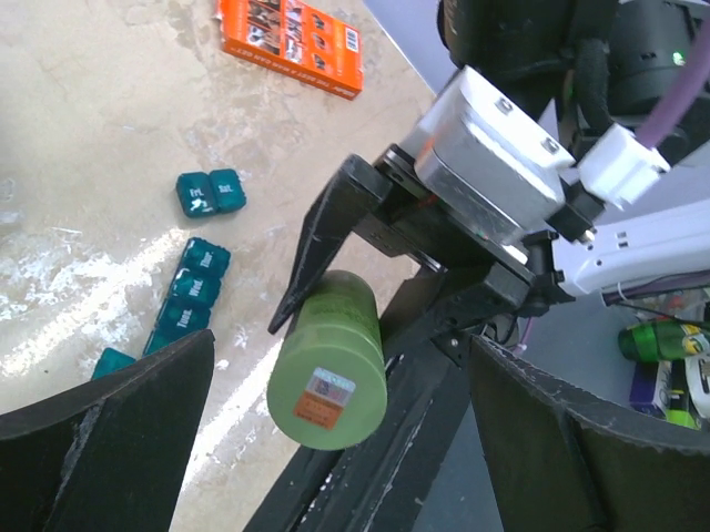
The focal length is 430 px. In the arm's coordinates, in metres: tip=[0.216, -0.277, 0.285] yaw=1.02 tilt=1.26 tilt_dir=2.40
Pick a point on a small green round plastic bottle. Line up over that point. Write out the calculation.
Small green round plastic bottle: pixel (326, 394)
Going straight down, the gripper lands at: (306, 351)
Error right in the picture ~ 0.013 m
Error up in the picture ~ -0.015 m
Picture right, in the arm's axes = (cos(yaw), sin(yaw)) = (cos(1.02), sin(1.02)) = (0.523, 0.852)
Picture up, in the arm's axes = (-sin(yaw), cos(yaw)) = (-0.852, 0.523)
Move = error right * picture right + error up * picture up = 0.013 * (0.523, 0.852) + (-0.015) * (-0.852, 0.523) = (0.020, 0.003) m
Target = tip + move = (0.216, -0.277) + (0.020, 0.003) = (0.236, -0.274) m
Length of the move = sqrt(0.020**2 + 0.003**2) = 0.02022 m
Already lined up (within 0.02 m)? 0.02022 >= 0.02, so no
